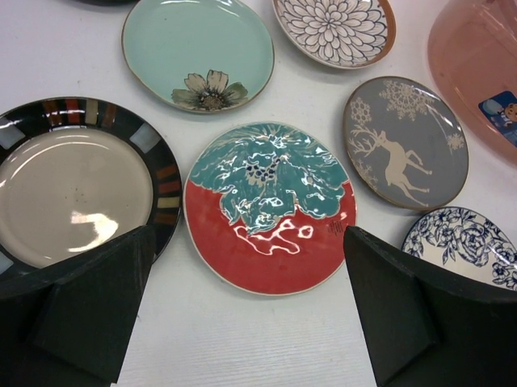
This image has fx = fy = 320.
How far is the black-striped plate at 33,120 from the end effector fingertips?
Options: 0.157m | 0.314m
0.314m
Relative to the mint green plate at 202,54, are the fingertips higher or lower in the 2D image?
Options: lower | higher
lower
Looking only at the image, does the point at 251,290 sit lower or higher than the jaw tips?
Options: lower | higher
lower
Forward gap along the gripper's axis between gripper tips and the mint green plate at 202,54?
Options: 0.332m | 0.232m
0.332m
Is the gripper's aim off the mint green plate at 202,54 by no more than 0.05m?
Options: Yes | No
No
